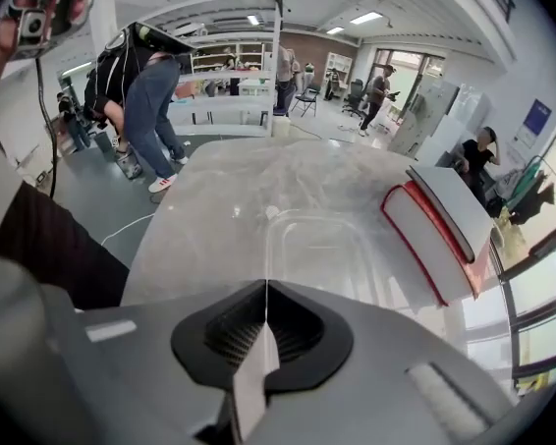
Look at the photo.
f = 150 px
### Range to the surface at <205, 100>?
approximately 5.0 feet

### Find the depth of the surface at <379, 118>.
approximately 10.2 feet

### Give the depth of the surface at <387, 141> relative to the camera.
approximately 9.1 feet

